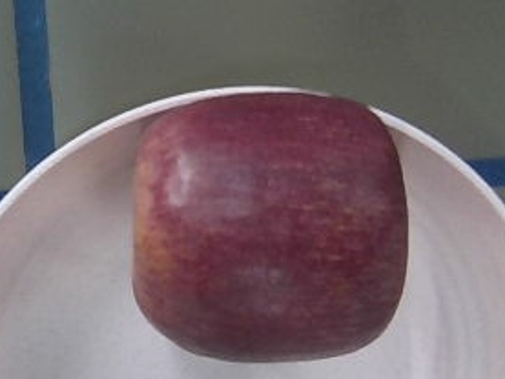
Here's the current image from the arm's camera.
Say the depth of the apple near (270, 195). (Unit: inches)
8.0 inches
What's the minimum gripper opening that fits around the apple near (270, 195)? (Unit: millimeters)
68 millimeters
